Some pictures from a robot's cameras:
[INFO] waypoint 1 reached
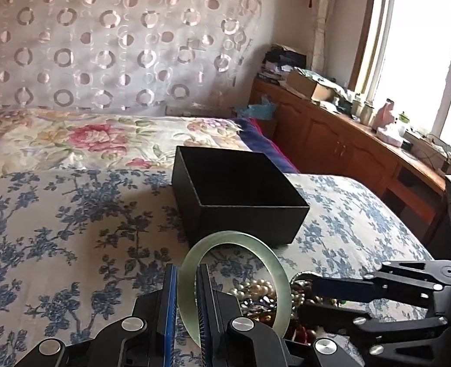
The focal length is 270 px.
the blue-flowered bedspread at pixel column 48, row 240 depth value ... 22 centimetres
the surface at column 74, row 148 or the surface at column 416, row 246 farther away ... the surface at column 74, row 148
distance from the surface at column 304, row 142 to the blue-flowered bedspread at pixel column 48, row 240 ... 182 centimetres
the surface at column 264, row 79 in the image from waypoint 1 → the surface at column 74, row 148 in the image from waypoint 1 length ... 179 centimetres
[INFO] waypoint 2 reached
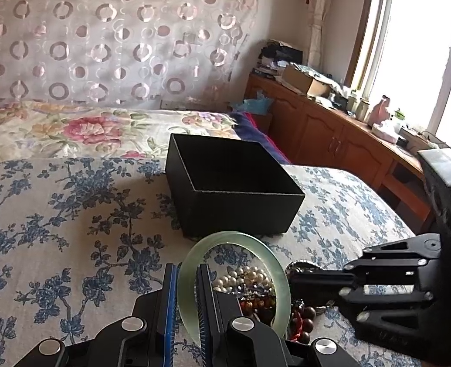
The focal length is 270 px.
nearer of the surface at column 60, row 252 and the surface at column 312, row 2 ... the surface at column 60, row 252
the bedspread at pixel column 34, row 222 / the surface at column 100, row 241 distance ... 7 centimetres
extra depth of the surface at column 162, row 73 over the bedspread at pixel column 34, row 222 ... 178 centimetres
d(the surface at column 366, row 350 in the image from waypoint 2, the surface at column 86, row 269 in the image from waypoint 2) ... 27 centimetres
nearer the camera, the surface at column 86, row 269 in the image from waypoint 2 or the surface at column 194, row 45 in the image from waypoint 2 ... the surface at column 86, row 269 in the image from waypoint 2
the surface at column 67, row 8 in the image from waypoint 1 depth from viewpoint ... 137 centimetres
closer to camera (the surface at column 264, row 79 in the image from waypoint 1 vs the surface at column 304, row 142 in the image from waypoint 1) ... the surface at column 304, row 142 in the image from waypoint 1
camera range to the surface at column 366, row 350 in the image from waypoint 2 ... 19 centimetres
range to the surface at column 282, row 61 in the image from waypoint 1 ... 208 centimetres
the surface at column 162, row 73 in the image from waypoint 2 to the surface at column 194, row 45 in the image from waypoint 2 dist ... 35 centimetres
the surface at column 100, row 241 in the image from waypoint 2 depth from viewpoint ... 23 centimetres
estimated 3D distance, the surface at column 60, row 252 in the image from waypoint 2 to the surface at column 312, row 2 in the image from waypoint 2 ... 247 centimetres
